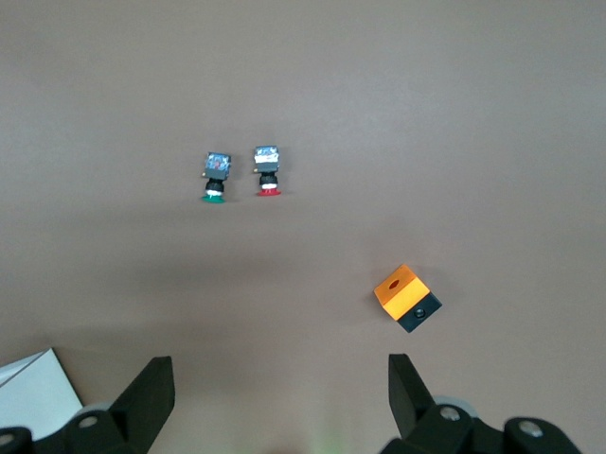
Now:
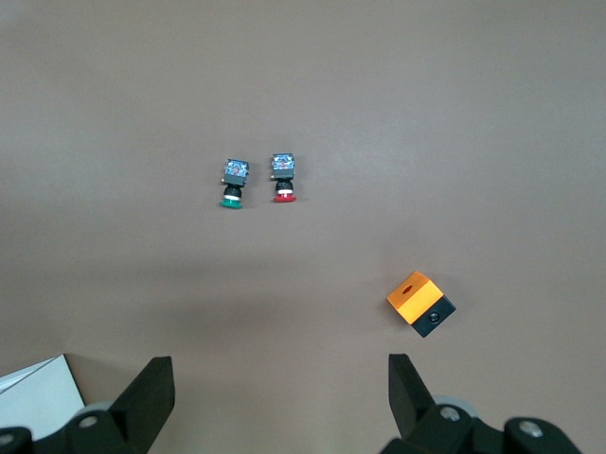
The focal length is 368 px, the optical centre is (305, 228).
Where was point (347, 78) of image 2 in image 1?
[334, 62]
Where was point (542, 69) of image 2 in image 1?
[544, 51]
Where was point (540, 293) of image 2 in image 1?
[527, 285]
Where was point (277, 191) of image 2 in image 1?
[261, 185]
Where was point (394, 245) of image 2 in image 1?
[382, 238]
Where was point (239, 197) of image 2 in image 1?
[221, 191]
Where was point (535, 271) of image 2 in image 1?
[524, 264]
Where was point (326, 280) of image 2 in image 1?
[312, 274]
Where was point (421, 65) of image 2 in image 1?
[414, 48]
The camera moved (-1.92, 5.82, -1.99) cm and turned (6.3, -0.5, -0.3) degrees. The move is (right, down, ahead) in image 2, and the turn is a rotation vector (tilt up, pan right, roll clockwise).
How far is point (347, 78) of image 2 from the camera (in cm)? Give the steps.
Match in image 1: (334, 62)
Lens distortion: small
Corrected for the turn = (334, 62) rotated by (-6.3, 0.5, 0.3) degrees = (337, 109)
Parallax in y = 109 - 78 = 31 px
Pixels from centre = 109 - 228 = -119 px
Depth = (focal length · move down - pixels from centre · move ahead) / parallax = (368 · 5.82 - (-119) · (-1.99)) / 31 = (2141.76 - 236.81) / 31 = 1904.95 / 31 = 61.5 cm
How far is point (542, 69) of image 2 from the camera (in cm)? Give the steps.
Match in image 1: (544, 51)
Lens distortion: small
Corrected for the turn = (544, 51) rotated by (-6.3, 0.5, 0.3) degrees = (539, 99)
Parallax in y = 99 - 69 = 30 px
Pixels from centre = 99 - 228 = -129 px
Depth = (focal length · move down - pixels from centre · move ahead) / parallax = (368 · 5.82 - (-129) · (-1.99)) / 30 = (2141.76 - 256.71) / 30 = 1885.05 / 30 = 62.8 cm
